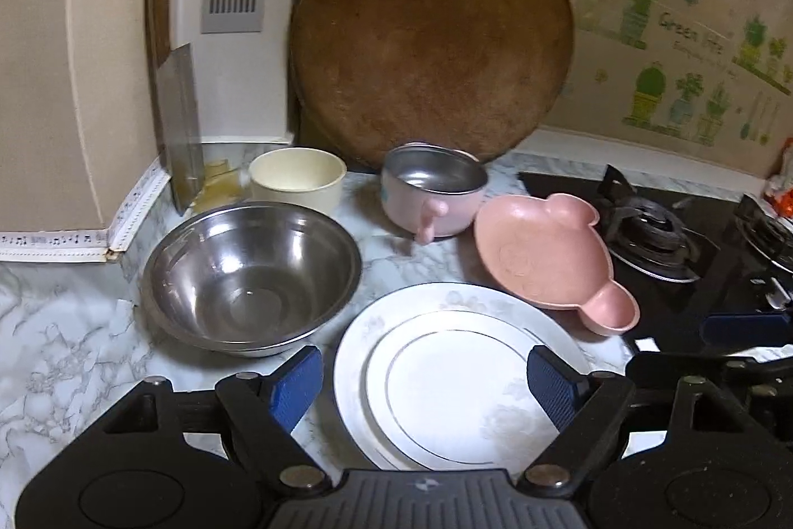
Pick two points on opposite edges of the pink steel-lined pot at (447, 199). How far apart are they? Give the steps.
True size ≈ 11.1 cm
Opposite edges: (381, 184), (479, 206)
Apparent size = √((479 − 381)² + (206 − 184)²) = 100 px
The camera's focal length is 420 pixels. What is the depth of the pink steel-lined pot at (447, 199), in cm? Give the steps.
Depth = focal length × true size / apparent size = 420 × 11.1 / 100 = 46.6 cm
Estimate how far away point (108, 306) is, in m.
0.32
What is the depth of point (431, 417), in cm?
28.6
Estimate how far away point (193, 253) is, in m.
0.35
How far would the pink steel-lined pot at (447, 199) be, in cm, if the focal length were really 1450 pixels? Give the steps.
Depth = focal length × true size / apparent size = 1450 × 11.1 / 100 = 160.9 cm
